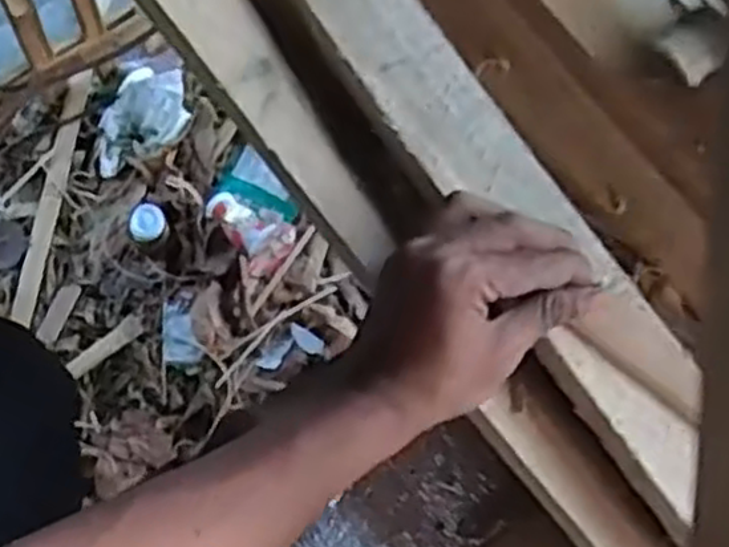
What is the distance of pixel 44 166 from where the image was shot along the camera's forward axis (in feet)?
3.602

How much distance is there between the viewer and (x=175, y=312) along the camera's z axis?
3.376ft

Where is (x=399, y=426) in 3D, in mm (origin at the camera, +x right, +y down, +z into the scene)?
(13, 69, 414)

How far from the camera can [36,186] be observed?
3.571ft

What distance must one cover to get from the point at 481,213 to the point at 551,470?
131 mm

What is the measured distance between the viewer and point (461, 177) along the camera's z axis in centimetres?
48.0

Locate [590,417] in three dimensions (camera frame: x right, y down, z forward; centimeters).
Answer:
(10.5, 7.1, 46.5)

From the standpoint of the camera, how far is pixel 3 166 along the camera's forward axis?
43.35 inches

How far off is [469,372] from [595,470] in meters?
0.091

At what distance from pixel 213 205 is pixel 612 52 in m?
0.635

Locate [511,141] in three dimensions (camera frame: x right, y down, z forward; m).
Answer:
(0.069, -0.064, 0.488)

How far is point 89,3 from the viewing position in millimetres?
1071

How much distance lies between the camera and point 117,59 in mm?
1184

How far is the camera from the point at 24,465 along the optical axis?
0.570 metres

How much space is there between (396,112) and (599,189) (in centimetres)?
11.5

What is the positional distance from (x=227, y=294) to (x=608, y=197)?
0.584 metres

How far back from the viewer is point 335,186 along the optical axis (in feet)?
1.626
